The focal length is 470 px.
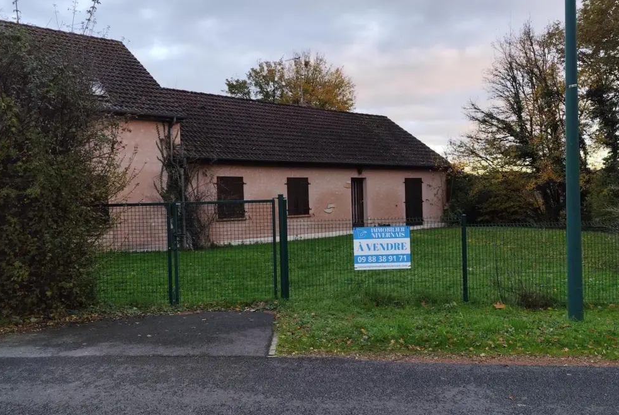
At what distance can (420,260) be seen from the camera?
32.2 ft

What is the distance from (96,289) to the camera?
25.2ft

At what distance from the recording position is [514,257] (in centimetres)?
969

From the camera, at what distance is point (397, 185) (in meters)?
22.0

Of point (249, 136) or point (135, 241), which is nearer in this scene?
point (135, 241)

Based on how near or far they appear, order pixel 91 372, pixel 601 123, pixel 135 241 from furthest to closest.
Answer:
1. pixel 601 123
2. pixel 135 241
3. pixel 91 372

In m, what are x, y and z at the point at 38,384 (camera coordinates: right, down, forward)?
(-2.59, 1.70, 4.59)

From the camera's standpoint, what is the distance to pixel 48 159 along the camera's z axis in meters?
6.60

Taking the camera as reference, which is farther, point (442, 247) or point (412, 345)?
point (442, 247)

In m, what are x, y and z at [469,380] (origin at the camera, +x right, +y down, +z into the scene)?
(1.54, 1.67, 4.53)

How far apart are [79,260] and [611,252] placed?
9.40 meters

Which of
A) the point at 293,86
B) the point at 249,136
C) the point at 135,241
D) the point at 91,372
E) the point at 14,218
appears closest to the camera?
the point at 91,372

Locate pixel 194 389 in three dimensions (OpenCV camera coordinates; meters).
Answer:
(-1.06, 1.69, 4.40)

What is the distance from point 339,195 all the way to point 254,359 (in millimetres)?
14944

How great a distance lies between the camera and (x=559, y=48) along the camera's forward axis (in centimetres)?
2279

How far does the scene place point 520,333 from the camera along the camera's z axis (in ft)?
19.0

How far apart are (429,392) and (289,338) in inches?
83.9

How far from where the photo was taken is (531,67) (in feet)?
79.9

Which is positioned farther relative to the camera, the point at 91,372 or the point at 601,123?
the point at 601,123

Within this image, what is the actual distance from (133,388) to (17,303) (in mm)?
3365

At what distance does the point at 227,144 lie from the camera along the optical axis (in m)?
17.5

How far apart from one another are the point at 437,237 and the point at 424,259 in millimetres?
552

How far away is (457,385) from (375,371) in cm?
83
